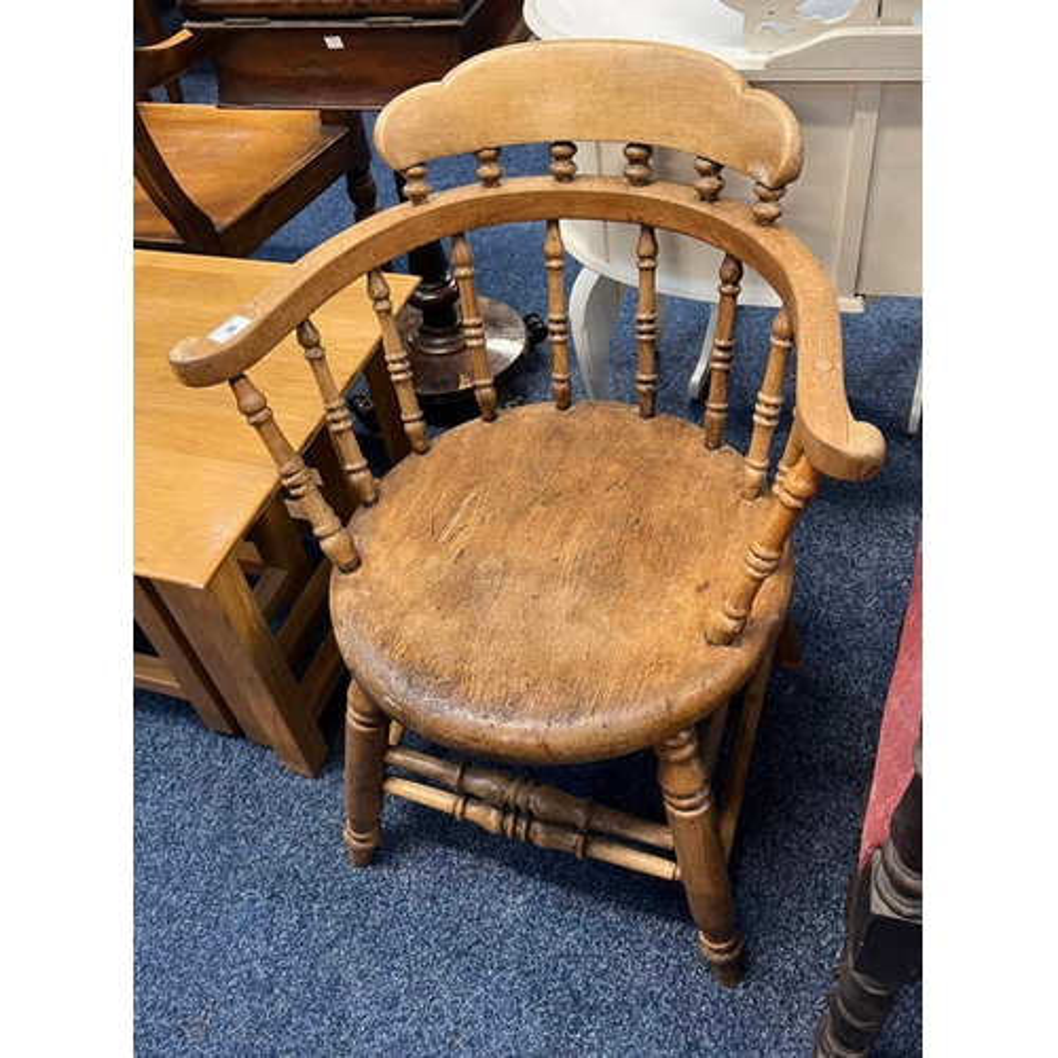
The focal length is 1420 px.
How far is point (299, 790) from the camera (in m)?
1.632
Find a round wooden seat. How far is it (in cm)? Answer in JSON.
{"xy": [553, 585], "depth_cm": 127.3}
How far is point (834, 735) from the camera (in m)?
1.610
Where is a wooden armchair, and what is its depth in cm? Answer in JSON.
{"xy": [572, 491], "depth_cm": 135.9}
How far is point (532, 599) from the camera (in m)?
1.262
